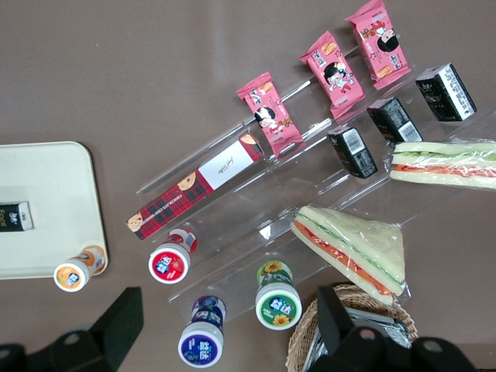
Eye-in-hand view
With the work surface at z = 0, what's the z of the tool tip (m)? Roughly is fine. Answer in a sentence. To bring its tips level with the work surface, the hand must descend 0.41 m.
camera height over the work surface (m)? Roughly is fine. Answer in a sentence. The lens's height over the work surface is 0.55 m.
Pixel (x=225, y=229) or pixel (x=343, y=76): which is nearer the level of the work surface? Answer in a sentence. Of pixel (x=225, y=229) and pixel (x=343, y=76), pixel (x=225, y=229) is lower.
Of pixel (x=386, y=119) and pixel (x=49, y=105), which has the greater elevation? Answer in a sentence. The one that's higher is pixel (x=386, y=119).
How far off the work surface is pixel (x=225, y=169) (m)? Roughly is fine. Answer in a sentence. Relative to the work surface, the height of pixel (x=225, y=169) is 0.11 m.
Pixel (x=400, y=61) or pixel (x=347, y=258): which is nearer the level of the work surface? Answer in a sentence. Of pixel (x=400, y=61) and pixel (x=347, y=258), pixel (x=400, y=61) is lower.
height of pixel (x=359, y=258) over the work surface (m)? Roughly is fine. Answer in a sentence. Relative to the work surface, the height of pixel (x=359, y=258) is 0.23 m.
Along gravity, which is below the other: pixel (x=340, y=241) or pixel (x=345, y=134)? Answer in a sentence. Of pixel (x=340, y=241) and pixel (x=345, y=134), pixel (x=345, y=134) is lower.
